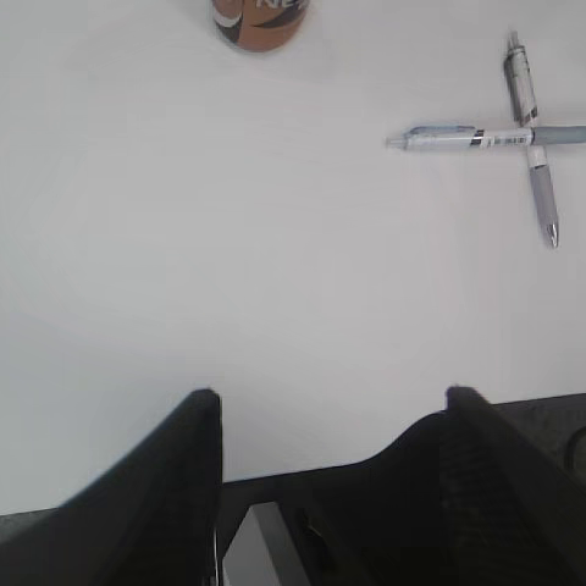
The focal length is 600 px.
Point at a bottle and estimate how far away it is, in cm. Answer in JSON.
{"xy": [258, 25], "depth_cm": 33.5}
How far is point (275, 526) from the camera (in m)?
0.874
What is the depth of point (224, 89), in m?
0.365
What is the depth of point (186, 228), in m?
0.351
